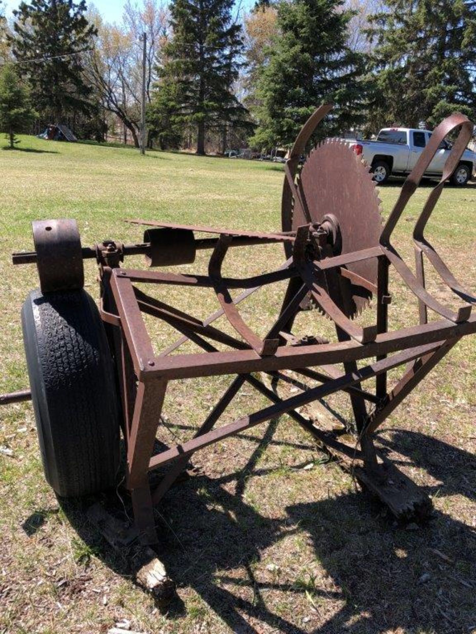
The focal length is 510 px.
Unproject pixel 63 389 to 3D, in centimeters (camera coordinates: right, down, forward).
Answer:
(-68, 28, 198)

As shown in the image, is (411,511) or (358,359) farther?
(411,511)

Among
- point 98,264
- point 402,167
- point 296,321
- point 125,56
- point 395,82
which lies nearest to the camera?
point 98,264

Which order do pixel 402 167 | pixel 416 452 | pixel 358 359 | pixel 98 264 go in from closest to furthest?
1. pixel 358 359
2. pixel 98 264
3. pixel 416 452
4. pixel 402 167

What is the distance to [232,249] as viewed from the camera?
304 inches

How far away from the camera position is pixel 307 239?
2.49m

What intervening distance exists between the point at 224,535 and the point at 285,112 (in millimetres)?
22109

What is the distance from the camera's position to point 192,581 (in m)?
2.13

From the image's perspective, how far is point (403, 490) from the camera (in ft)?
8.41

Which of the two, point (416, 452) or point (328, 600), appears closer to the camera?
point (328, 600)

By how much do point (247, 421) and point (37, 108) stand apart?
44337mm

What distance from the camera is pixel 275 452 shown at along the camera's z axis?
2.99 metres

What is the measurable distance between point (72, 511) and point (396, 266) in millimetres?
1890

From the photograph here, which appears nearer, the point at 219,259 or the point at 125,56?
the point at 219,259

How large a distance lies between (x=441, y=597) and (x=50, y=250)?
218 centimetres

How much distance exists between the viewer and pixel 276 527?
8.05 feet

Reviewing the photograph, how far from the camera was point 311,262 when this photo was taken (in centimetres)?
259

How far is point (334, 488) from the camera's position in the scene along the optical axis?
2729 millimetres

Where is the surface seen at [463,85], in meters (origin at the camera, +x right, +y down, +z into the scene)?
(10.60, -10.91, 23.81)

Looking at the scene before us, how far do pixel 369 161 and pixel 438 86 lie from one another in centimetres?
1056

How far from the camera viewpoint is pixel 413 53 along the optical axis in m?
26.2

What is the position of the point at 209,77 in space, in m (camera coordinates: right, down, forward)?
(-2.09, -17.31, 36.56)

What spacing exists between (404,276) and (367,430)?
3.09ft
